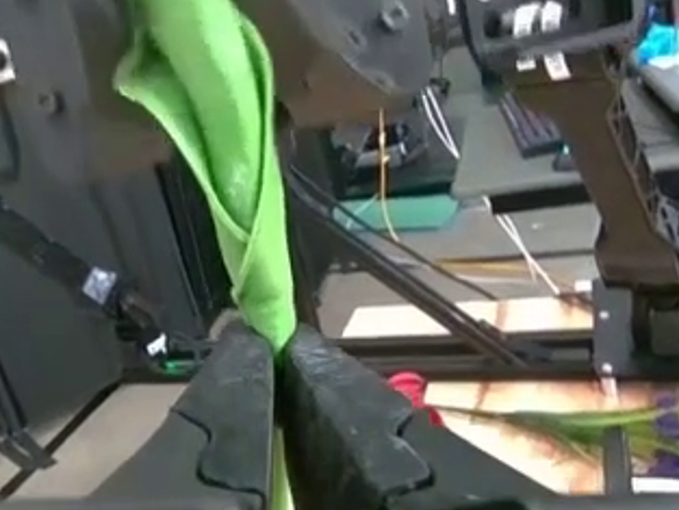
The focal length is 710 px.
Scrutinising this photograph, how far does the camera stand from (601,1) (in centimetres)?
16.2

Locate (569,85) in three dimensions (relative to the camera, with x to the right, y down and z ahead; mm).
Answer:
(150, -114, 499)

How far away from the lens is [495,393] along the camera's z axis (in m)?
0.75

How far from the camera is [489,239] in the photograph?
3.34 metres

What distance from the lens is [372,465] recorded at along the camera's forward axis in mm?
66

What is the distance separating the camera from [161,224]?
284.7 cm

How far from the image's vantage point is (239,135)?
3.66 inches

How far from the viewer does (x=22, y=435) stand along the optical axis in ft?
8.17

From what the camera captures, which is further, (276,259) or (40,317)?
(40,317)

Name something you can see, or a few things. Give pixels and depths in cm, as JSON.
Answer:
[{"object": "pale wooden desk", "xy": [567, 467], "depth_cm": 63.7}, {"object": "artificial flower", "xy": [209, 96], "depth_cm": 9.2}]

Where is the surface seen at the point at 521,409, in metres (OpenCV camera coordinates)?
(0.168, 0.146, 0.716)

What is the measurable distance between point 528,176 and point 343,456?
1.17 m

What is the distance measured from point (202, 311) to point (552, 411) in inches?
99.02

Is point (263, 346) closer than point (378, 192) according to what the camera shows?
Yes

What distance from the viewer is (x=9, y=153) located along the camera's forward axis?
15.7 cm

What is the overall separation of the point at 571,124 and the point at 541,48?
15.03 inches

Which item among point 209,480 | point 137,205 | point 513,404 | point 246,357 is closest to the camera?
point 209,480

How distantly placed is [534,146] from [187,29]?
4.096ft
